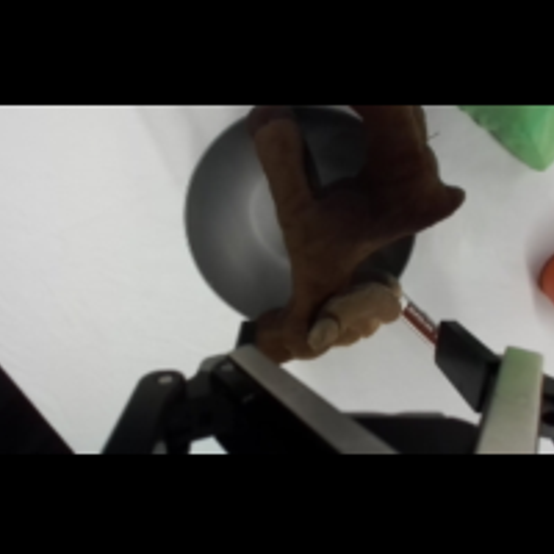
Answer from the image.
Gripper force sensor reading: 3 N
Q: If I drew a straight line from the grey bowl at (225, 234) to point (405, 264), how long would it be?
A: 5.9 inches.
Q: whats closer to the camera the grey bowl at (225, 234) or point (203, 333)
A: The grey bowl at (225, 234).
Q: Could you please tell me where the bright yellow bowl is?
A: The bowl is grey, not yellow; it's near the upper middle.
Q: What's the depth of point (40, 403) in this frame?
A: 17.8 inches.
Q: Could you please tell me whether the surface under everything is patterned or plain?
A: It looks plain white.
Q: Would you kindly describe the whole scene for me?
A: A brown, soft-looking object with a tan part is in front of a round grey bowl on a white surface, close to the gripper's jaws. Part of something green shows at the upper right, and a bit of something orange shows at the right edge.
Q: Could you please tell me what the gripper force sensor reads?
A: It reads 3 N.
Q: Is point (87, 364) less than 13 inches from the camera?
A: Nope.
